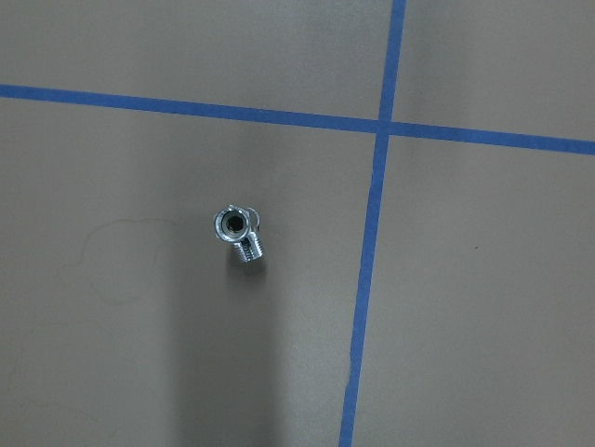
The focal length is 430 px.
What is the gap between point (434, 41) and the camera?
32.1 cm

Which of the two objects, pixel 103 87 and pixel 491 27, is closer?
pixel 491 27

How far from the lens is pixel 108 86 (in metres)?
0.339

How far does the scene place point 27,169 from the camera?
1.138ft

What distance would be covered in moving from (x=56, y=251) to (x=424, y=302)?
0.980 feet

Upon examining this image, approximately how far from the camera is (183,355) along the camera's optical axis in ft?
1.145

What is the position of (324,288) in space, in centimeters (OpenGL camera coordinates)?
(2.2, -5.2, -33.9)

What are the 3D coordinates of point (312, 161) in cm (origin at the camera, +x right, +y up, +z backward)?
(1.2, 4.7, -33.3)

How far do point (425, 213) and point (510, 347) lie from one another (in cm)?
12.4

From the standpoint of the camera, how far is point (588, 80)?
0.316 meters

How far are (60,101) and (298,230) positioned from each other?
0.216 metres

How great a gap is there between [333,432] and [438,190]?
0.210 metres

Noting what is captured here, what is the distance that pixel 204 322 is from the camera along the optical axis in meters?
0.346

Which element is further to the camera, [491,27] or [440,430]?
[440,430]

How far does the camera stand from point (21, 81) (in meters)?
0.343

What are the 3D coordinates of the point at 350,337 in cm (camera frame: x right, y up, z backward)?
(4.1, -9.2, -34.0)

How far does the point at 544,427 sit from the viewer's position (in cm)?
33.5

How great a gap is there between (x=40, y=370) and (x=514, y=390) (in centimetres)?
38.5

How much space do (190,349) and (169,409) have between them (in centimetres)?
5.4

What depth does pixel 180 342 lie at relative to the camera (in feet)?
1.143
